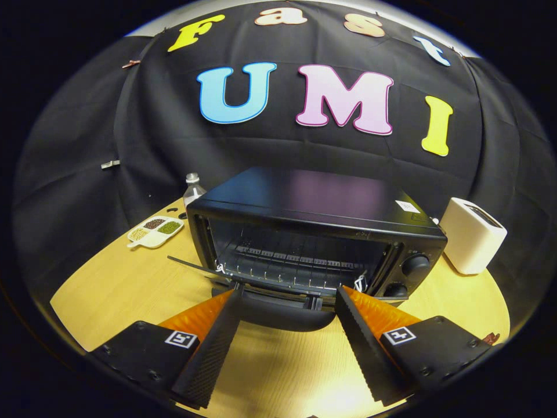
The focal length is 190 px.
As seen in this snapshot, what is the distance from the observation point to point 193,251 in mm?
411

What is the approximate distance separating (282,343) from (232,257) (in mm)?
199

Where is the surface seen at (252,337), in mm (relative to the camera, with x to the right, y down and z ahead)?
(-42, 215, 217)

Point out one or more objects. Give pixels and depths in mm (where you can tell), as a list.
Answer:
- black toaster oven [310, 203]: 228 mm
- wooden table [124, 289]
- clear bottle [193, 188]
- white toaster [471, 235]
- dark handle [281, 317]
- wire rack [292, 264]

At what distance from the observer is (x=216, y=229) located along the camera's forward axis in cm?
26.6

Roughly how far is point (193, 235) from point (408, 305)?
1.289ft

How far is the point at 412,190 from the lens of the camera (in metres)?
0.635

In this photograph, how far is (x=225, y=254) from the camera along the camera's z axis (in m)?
0.317

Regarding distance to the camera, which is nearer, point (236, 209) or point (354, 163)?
point (236, 209)

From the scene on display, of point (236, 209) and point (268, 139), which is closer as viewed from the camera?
point (236, 209)

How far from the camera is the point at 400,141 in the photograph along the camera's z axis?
570 mm

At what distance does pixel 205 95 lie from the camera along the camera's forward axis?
594mm

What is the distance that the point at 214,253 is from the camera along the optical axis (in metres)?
0.272

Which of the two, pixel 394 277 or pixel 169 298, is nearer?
pixel 394 277

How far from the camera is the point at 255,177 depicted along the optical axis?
1.052 ft

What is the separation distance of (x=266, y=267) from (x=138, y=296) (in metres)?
0.282

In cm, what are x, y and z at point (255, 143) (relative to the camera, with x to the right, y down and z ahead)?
(-8.6, -27.8, 66.5)

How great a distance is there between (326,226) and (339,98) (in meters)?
0.627
